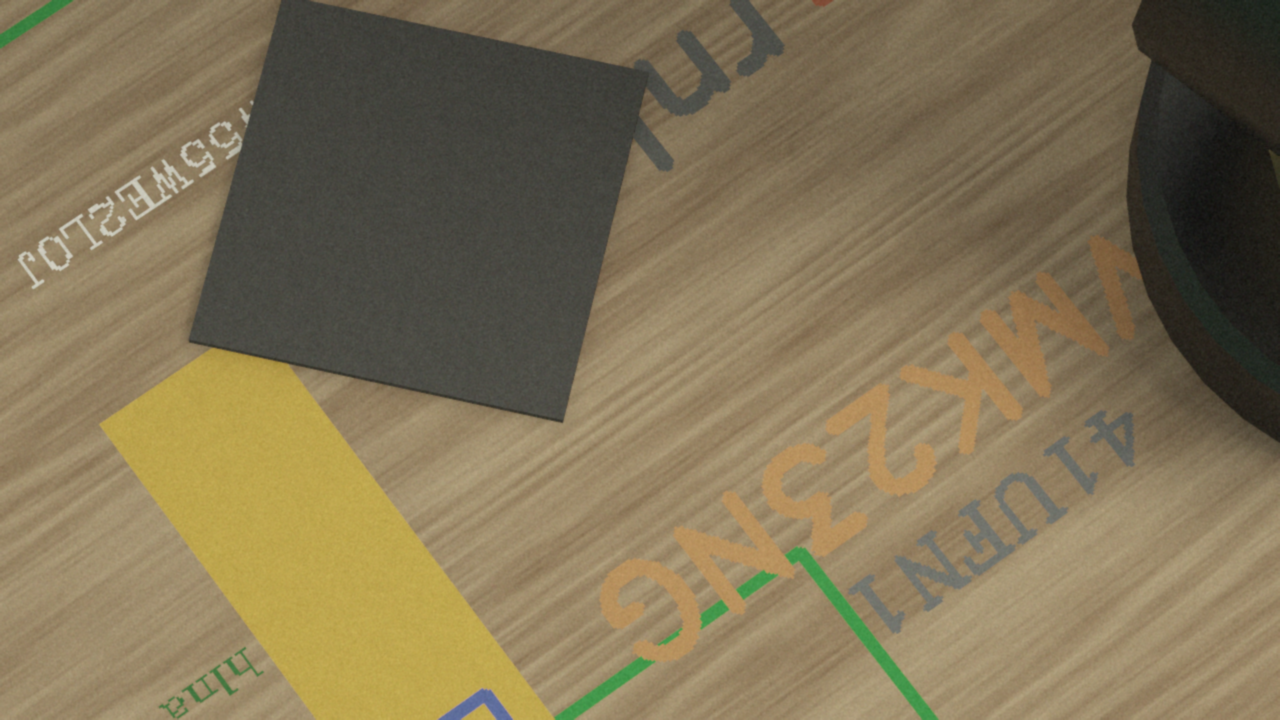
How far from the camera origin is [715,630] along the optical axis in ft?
3.691

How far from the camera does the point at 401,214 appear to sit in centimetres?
115.5

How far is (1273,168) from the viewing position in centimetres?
112.4

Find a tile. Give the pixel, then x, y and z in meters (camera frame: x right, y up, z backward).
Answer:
(420, 208), at (-0.050, 0.034, -1.156)

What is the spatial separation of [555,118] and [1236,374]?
0.546 feet

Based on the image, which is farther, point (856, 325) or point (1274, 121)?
point (856, 325)

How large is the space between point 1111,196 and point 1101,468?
0.213ft

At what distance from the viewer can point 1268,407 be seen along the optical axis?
1.121 m

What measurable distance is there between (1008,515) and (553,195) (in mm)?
126

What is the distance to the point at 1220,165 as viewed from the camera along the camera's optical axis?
1124mm

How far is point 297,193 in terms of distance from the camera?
115.7 centimetres

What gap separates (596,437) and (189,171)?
112 millimetres

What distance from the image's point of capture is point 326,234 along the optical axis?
1.154 meters

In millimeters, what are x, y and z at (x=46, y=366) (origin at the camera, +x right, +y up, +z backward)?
(-133, -1, -1146)

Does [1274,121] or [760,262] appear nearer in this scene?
[1274,121]

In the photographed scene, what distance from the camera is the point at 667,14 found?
3.852 feet

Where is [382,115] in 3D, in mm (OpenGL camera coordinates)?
(-59, 56, -1163)
